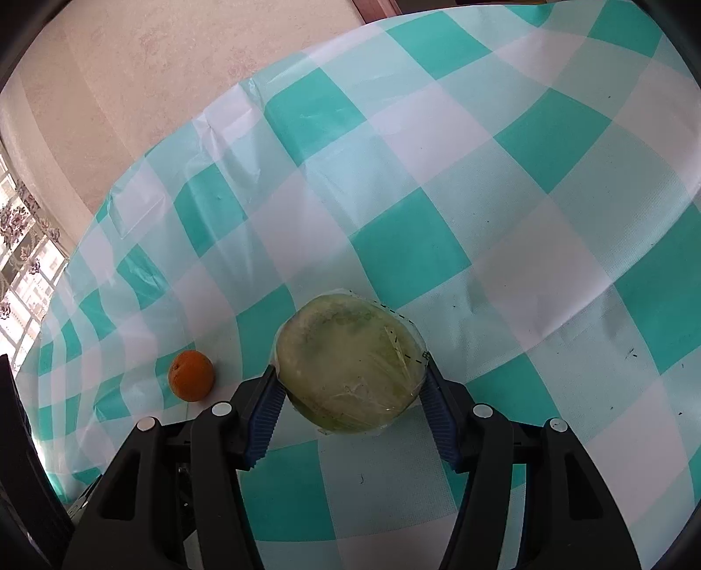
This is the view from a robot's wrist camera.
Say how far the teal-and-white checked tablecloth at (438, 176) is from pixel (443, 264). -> Roughly 2.1 in
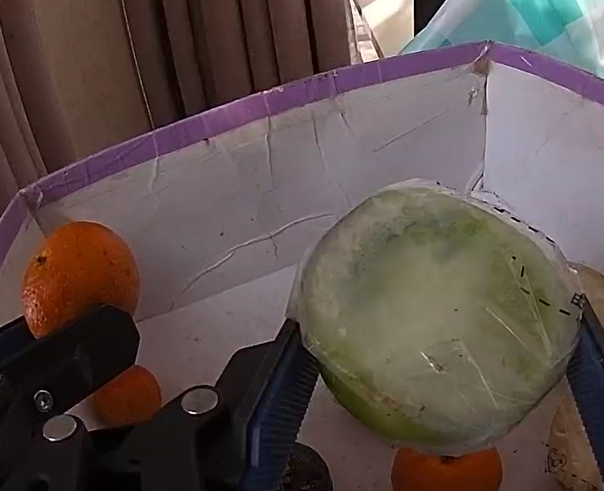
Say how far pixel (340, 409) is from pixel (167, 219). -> Roughly 5.6 in
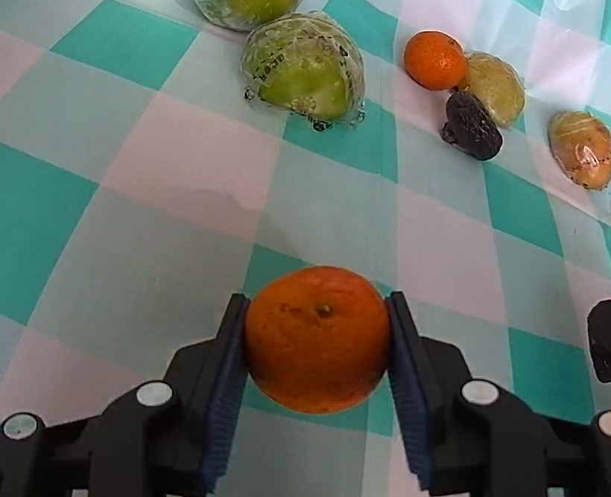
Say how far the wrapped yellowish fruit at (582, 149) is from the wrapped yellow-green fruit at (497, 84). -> Roughly 3.2 in
